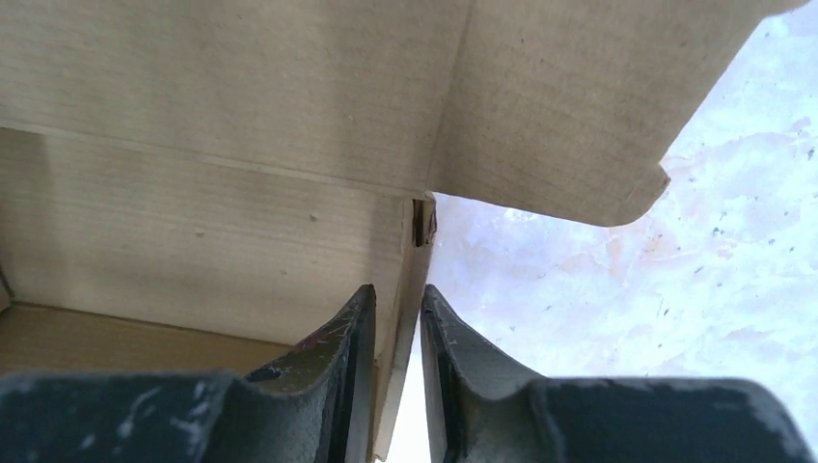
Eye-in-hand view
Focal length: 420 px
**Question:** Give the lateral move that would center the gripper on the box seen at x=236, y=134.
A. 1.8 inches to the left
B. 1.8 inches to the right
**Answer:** A

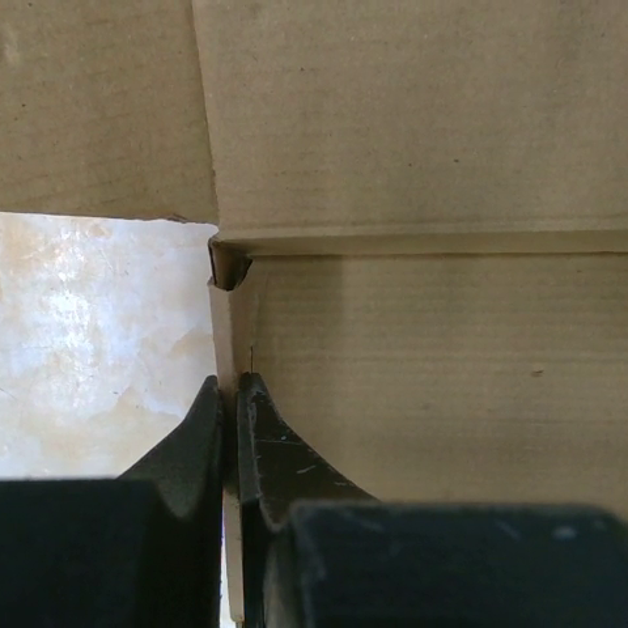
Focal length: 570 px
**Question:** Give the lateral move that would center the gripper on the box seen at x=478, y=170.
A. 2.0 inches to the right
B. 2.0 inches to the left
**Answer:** A

